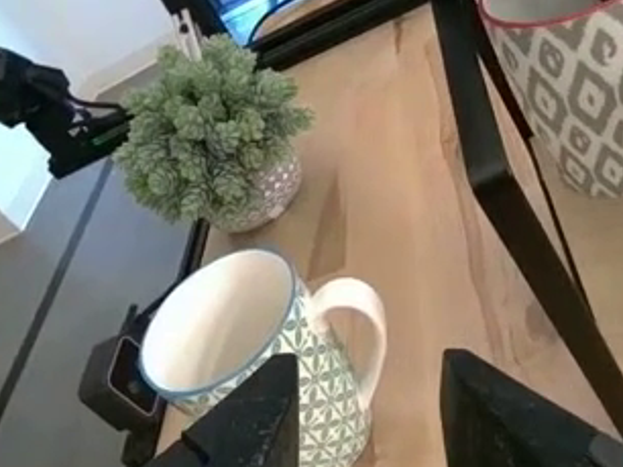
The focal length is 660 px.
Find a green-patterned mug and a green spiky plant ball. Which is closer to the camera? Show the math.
Green-patterned mug: pixel (239, 317), depth ≈ 34.2 cm
Green spiky plant ball: pixel (220, 119), depth ≈ 45.8 cm
Compare the depths: 34.2 < 45.8
Closer: green-patterned mug
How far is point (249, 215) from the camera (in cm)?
50.6
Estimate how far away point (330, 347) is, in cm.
31.0
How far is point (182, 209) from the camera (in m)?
0.47
